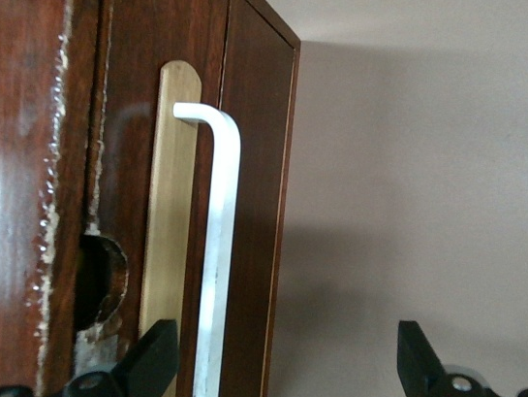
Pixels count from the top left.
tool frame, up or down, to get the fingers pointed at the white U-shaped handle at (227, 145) up
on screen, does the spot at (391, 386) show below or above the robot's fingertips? Below
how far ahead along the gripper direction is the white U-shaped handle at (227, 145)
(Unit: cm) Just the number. 1.7
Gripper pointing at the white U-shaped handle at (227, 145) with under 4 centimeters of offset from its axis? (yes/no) No
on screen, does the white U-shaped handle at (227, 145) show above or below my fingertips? Above
